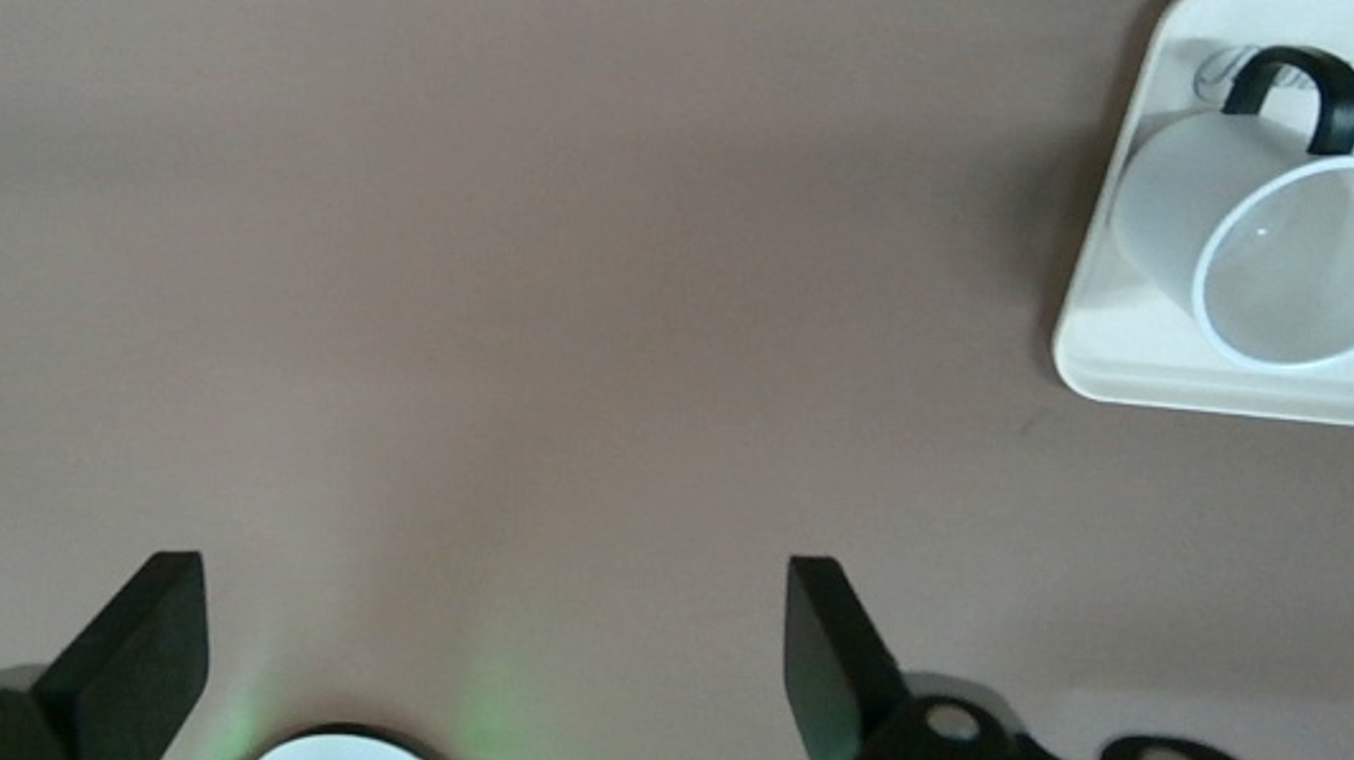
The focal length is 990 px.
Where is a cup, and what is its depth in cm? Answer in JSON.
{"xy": [1235, 214], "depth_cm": 38.4}
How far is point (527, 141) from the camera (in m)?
0.48
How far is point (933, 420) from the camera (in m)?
0.53
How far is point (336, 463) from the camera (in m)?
0.56
